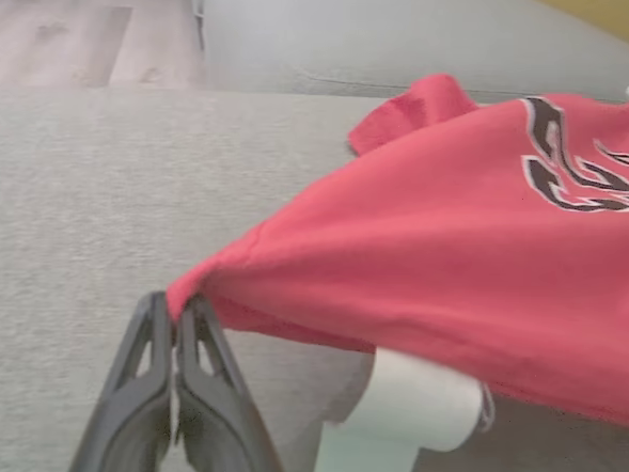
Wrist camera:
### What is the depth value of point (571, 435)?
7.3 in.

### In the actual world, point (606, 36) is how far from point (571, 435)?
31.7 in.

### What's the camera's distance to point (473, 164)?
8.6 in.

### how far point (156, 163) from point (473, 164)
5.9 in.

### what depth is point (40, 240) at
7.9 in.

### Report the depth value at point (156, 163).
10.6 in.

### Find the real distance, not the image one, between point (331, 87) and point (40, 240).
17.3 in.

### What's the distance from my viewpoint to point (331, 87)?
23.2 in.

